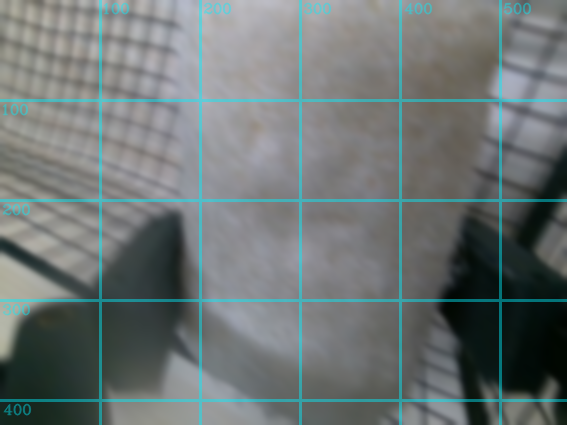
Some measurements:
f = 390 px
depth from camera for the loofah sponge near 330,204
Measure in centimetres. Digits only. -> 6.2
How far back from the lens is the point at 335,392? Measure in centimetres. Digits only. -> 7.6
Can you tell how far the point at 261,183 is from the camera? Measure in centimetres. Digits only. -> 6.2
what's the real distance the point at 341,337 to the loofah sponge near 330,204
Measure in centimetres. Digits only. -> 2.6
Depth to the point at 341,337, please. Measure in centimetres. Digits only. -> 7.1
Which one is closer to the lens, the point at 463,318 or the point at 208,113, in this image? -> point at 208,113
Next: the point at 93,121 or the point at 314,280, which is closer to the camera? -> point at 314,280
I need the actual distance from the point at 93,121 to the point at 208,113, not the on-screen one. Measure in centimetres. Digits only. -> 17.6
